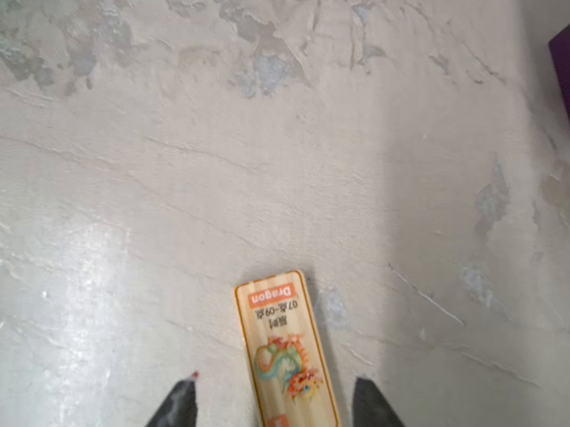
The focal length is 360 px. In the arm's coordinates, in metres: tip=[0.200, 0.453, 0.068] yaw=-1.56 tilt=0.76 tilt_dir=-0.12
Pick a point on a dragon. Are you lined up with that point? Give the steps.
Dragon: at (282, 358)
Going straight down, the gripper lands at: (258, 381)
Offset right in the image ≈ 0.009 m
Offset up in the image ≈ 0.007 m
Image right, in the arm's axes = (cos(yaw), sin(yaw)) = (cos(-1.56), sin(-1.56)) = (0.011, -1.000)
Image up, in the arm's axes = (-sin(yaw), cos(yaw)) = (1.000, 0.011)
Move = offset right * image right + offset up * image up = 0.009 * (0.011, -1.000) + 0.007 * (1.000, 0.011) = (0.007, -0.009) m
Target = tip + move = (0.200, 0.453) + (0.007, -0.009) = (0.207, 0.444) m
Distance to move = sqrt(0.007^2 + (-0.009)^2) = 0.011 m
Lined up (within 0.02 m)? 0.011 < 0.02, so yes
